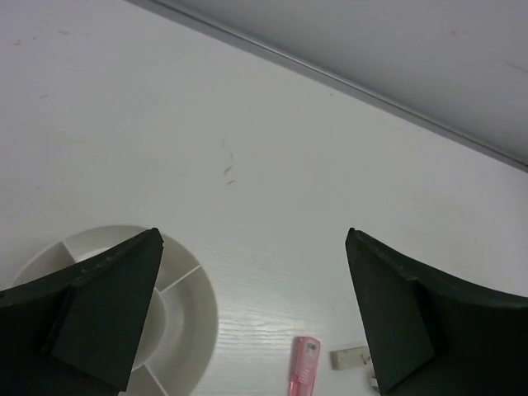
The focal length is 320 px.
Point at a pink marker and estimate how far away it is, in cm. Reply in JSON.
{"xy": [308, 346], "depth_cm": 37.9}
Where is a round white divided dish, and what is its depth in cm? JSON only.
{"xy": [180, 329], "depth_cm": 32.9}
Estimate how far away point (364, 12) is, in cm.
52.6
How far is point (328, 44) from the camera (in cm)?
58.0
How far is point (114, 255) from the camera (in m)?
0.11
